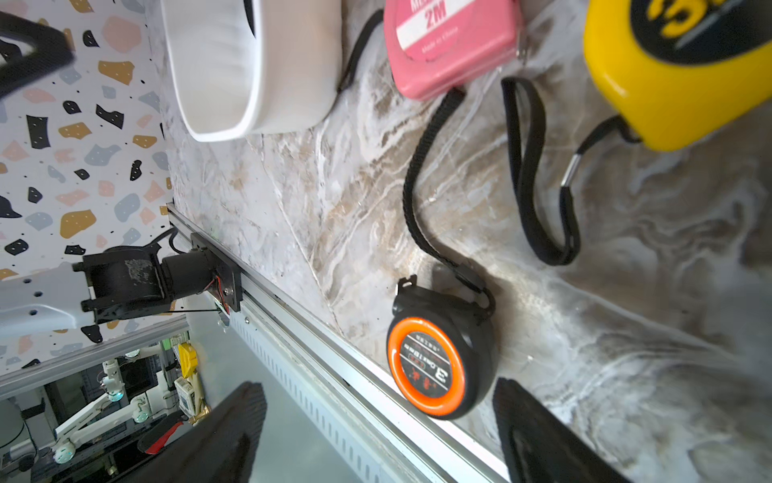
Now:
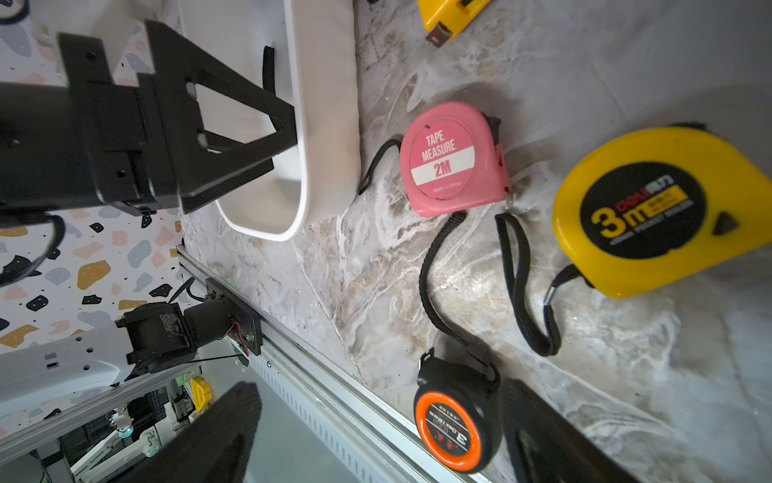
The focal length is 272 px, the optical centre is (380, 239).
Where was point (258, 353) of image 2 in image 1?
[238, 309]
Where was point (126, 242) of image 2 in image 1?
[113, 193]
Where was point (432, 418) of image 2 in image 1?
[407, 353]
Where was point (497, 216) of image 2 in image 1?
[505, 81]
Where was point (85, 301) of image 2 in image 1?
[67, 250]
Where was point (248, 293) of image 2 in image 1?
[230, 245]
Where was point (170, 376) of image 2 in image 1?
[155, 337]
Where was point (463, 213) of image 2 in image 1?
[461, 91]
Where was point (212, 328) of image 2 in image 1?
[190, 280]
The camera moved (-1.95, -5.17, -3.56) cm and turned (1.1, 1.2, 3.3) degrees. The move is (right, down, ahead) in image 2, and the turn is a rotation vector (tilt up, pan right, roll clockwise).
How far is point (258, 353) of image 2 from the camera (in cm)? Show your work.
Match in image 1: (238, 309)
Lens distortion: small, but non-square pixels can throw off triangulation
Depth ≈ 42.9 cm
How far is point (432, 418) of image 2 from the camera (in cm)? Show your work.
Match in image 1: (407, 353)
Lens distortion: small, but non-square pixels can throw off triangulation
Depth ≈ 17.7 cm
